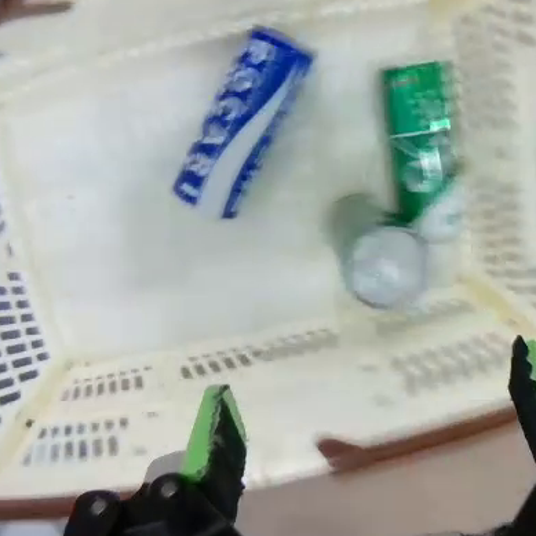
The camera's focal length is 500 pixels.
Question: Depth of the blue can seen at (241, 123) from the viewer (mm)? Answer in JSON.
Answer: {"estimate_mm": 323}

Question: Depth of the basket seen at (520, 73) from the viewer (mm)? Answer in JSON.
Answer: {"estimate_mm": 253}

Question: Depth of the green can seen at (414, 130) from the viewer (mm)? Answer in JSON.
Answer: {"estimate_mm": 341}

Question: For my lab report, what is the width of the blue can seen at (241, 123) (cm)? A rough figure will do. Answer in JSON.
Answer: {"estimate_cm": 5}

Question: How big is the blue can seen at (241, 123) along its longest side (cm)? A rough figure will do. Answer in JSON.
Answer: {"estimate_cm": 13}

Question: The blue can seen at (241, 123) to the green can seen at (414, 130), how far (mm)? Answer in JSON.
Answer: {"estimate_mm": 119}

